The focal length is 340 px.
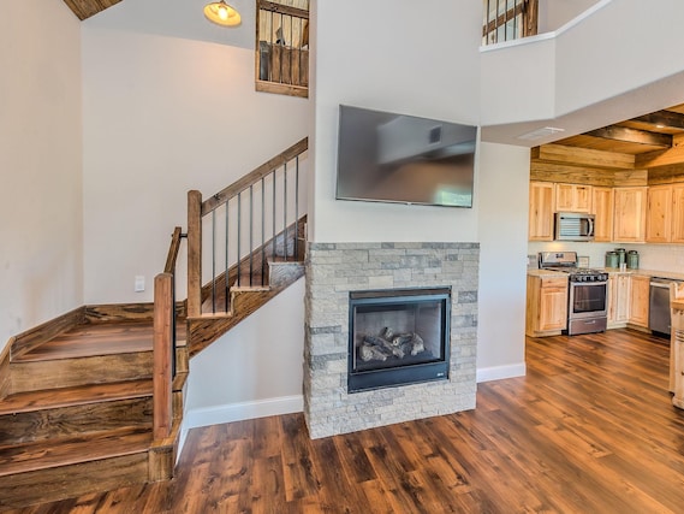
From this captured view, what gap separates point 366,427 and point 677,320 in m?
2.96

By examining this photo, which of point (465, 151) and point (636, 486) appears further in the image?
point (465, 151)

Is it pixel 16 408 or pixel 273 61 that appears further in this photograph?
pixel 273 61

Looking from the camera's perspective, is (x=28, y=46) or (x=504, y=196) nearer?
(x=28, y=46)

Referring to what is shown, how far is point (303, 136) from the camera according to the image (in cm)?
383

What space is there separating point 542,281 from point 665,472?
3.13 m

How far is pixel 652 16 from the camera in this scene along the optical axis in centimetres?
214

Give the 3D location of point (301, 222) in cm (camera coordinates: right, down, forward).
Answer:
(-44, -39, 377)

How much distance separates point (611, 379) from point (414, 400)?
7.66 feet

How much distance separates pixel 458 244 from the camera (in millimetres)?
2916

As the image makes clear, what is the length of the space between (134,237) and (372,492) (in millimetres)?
3092

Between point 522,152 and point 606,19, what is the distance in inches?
50.8

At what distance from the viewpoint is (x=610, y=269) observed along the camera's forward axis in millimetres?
5668

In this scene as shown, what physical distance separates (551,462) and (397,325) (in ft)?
4.60

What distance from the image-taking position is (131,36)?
3337 millimetres

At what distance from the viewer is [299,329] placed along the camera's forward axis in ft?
9.39

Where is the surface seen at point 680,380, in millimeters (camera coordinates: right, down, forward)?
(2967, 1081, 2829)

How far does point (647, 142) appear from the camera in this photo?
4.45m

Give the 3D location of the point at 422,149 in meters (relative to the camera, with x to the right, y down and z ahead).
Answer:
(0.65, -0.86, 2.67)

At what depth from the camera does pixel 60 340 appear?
2788 millimetres

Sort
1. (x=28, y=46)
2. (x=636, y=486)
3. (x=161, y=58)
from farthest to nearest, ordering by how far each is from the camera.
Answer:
(x=161, y=58), (x=28, y=46), (x=636, y=486)

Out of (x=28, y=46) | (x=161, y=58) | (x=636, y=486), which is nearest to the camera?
(x=636, y=486)

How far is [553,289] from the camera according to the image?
4.91m
